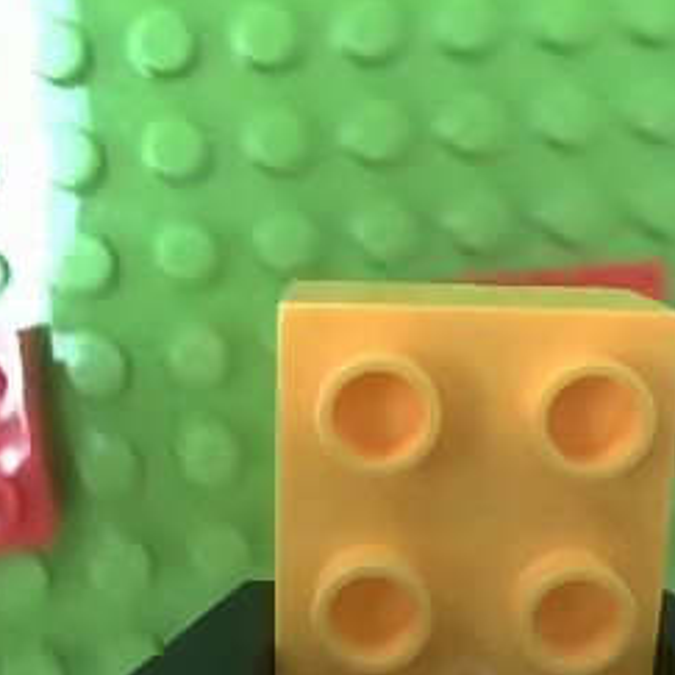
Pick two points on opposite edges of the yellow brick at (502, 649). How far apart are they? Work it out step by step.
True size ≈ 3.1 cm
Edge pixels: (280, 646), (652, 652)
Apparent size = √((652 - 280)² + (652 - 646)²) = 372 px
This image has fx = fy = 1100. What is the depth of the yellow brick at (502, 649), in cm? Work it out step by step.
Distance from the camera = focal length × true size / apparent size = 1100 × 3.1 / 372 = 9.2 cm
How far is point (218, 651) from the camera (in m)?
0.086
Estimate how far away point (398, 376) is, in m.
0.084
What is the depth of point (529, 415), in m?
0.085
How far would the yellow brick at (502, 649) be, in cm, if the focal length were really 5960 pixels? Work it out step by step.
Distance from the camera = focal length × true size / apparent size = 5960 × 3.1 / 372 = 49.7 cm
